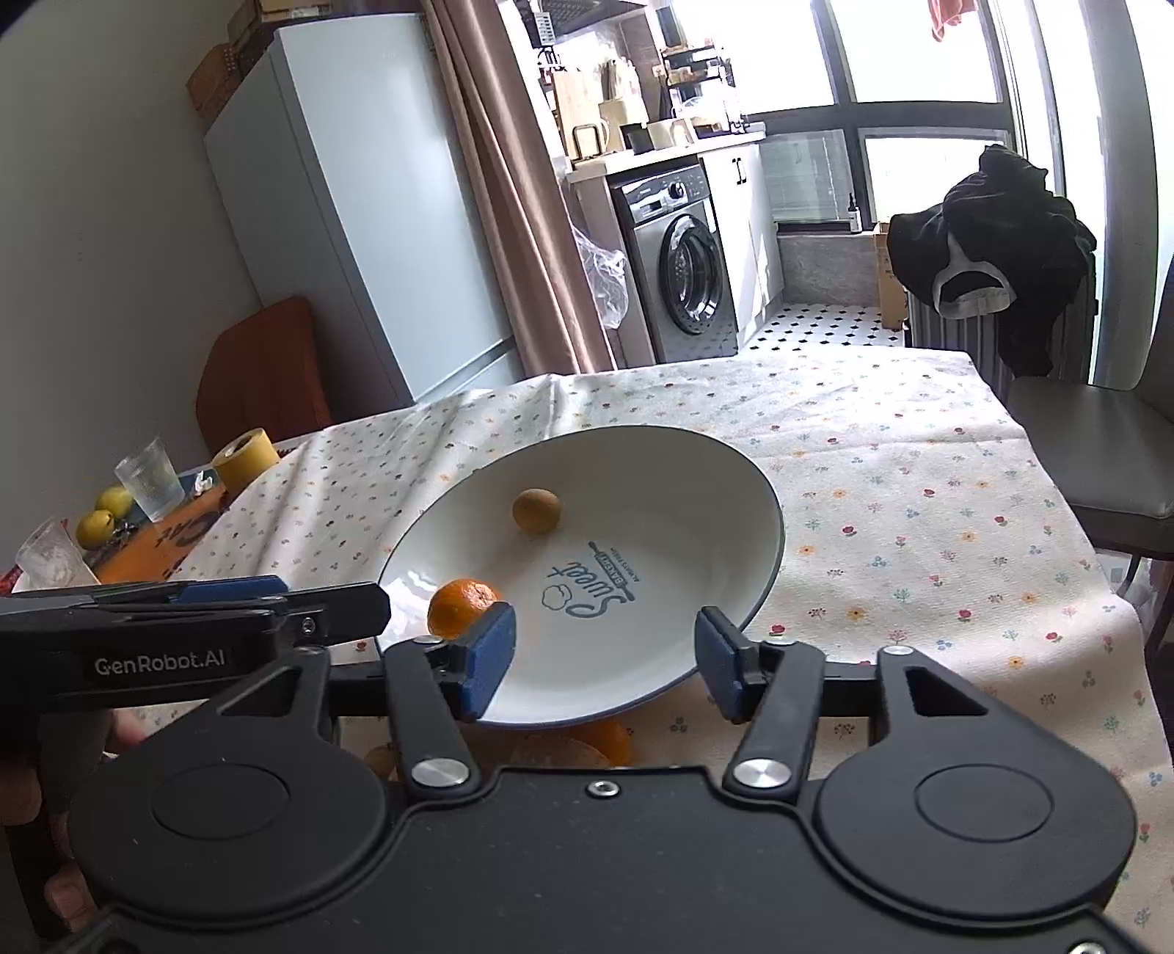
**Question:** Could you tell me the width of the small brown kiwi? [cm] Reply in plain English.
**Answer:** Maybe 2.9 centimeters.

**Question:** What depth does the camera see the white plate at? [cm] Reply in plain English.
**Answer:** About 29.8 centimeters from the camera.

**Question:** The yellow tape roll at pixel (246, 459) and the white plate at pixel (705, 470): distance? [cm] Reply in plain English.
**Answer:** Roughly 52.1 centimeters in a straight line.

